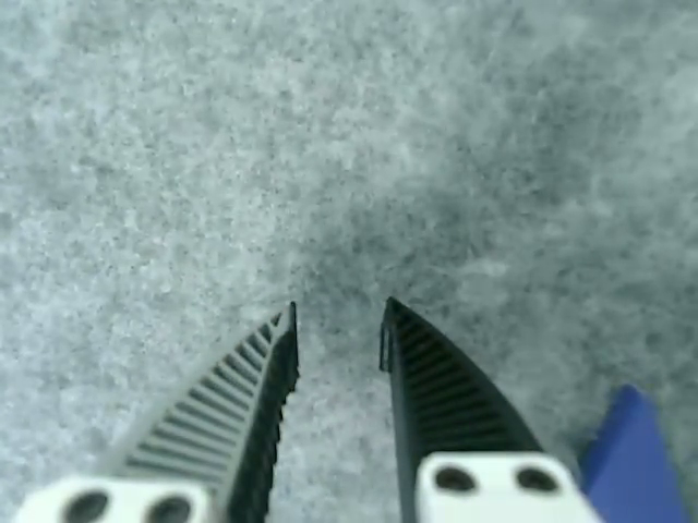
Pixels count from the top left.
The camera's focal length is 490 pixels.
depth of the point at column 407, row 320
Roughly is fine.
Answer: 11 cm
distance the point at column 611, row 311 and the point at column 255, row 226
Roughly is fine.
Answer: 9 cm
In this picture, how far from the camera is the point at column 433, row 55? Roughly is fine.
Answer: 12 cm
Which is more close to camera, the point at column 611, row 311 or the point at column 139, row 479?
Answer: the point at column 139, row 479
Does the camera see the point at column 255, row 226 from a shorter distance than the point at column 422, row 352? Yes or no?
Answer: no
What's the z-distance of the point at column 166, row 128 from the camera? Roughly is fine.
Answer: 12 cm
